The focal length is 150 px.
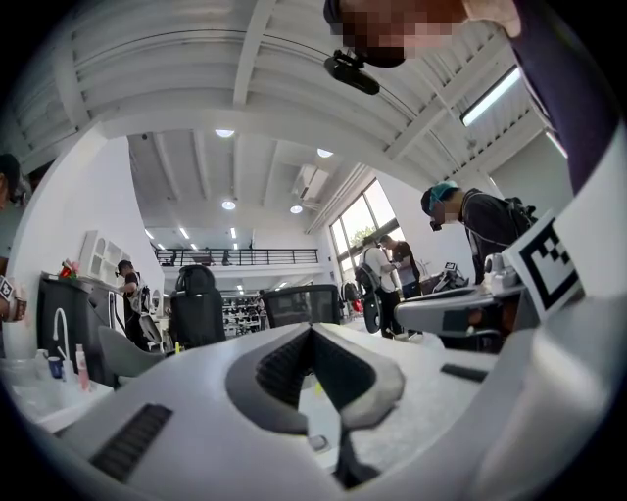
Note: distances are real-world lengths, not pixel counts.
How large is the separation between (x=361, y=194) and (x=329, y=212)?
1687 millimetres

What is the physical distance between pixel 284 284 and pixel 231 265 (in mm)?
2680

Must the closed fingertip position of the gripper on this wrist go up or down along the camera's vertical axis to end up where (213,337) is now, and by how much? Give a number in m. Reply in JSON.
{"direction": "down", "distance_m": 0.421}

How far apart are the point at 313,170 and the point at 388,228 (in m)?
3.203

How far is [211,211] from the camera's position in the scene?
553.6 cm

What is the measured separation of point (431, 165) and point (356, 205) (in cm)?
356.3

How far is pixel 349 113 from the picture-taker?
1223mm

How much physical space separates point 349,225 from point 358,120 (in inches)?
186.85

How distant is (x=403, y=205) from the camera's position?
11.513ft

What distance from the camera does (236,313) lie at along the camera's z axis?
214.23 inches

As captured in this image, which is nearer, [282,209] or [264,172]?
[264,172]

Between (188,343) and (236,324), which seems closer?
(188,343)

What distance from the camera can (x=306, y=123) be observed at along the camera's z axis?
46.00 inches

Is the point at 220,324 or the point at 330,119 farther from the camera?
the point at 330,119

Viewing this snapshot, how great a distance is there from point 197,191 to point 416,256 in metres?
7.857

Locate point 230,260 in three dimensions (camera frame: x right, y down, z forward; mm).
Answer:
(-3462, 459, 5762)

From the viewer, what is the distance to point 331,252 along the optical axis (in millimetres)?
6580

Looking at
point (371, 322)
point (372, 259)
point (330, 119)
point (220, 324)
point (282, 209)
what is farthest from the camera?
point (282, 209)

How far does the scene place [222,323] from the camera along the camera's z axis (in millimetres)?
667

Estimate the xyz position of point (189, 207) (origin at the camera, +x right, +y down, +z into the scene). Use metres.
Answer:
(-5.168, -1.768, 5.025)

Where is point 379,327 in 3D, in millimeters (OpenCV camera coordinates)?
(736, 857, 1442)

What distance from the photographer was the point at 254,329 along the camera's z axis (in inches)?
219.88

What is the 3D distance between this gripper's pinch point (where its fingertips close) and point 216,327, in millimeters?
818

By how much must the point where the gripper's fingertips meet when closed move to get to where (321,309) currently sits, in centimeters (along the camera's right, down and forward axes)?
(4.8, 32.4, 78.1)

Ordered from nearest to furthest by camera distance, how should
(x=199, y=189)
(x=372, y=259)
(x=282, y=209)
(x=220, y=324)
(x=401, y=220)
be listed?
(x=220, y=324), (x=372, y=259), (x=401, y=220), (x=199, y=189), (x=282, y=209)

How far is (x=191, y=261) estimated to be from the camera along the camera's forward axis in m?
4.896

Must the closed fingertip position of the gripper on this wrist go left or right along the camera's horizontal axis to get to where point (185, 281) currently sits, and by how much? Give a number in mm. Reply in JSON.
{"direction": "left", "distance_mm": 757}
